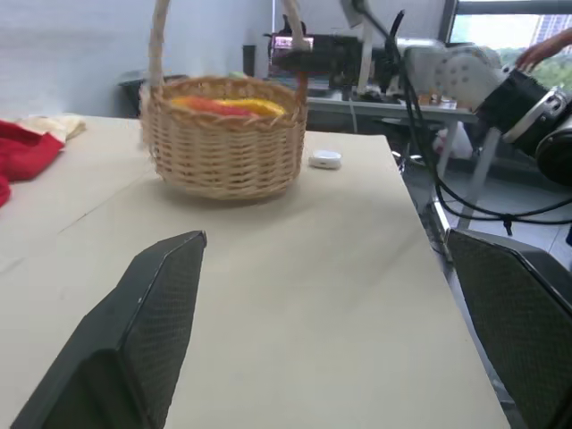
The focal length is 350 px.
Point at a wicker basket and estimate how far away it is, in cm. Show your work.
Location: (217, 156)
Edges: (142, 91), (306, 117)
Apparent size = sqrt((306 - 142)**2 + (117 - 91)**2) = 166 px
Physical size ~ 19.4 cm
Distance from the camera = focal length * physical size / apparent size = 350 * 19.4 / 166 = 40.9 cm
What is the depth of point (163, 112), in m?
0.39
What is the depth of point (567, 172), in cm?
34.6
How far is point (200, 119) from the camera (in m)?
0.38
